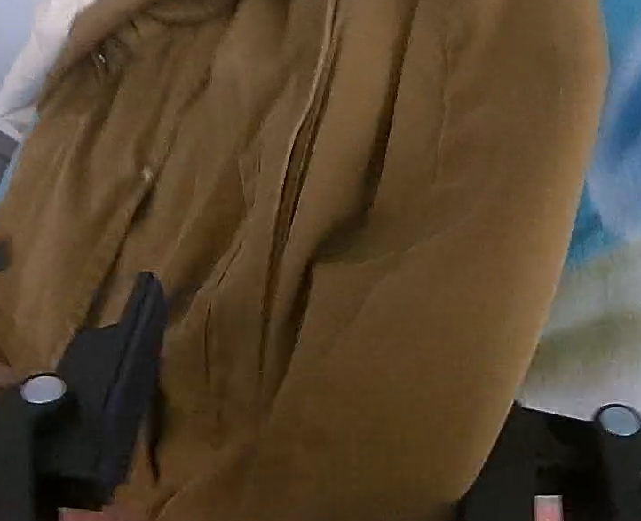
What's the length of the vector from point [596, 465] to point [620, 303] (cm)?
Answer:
4.9 cm
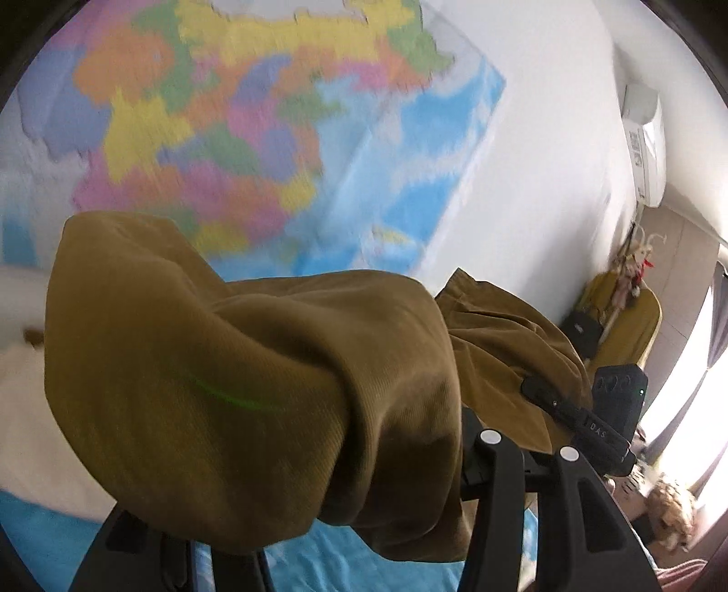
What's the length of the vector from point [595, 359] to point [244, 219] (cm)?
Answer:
129.2 cm
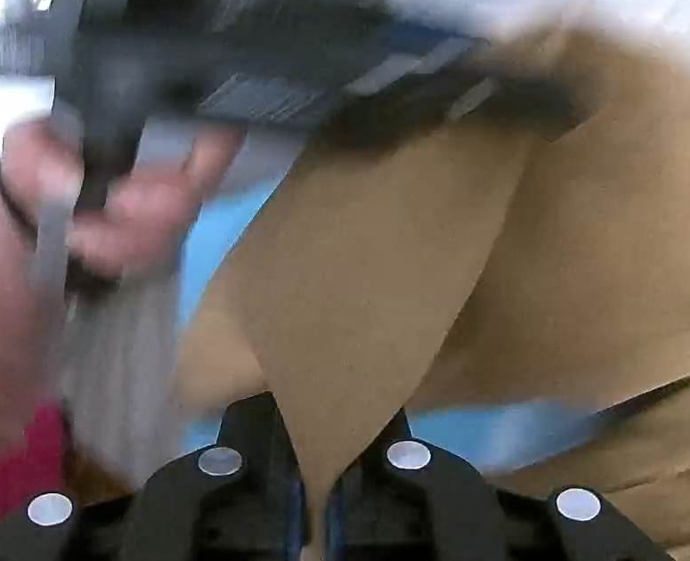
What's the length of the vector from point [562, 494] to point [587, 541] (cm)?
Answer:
0.9 cm
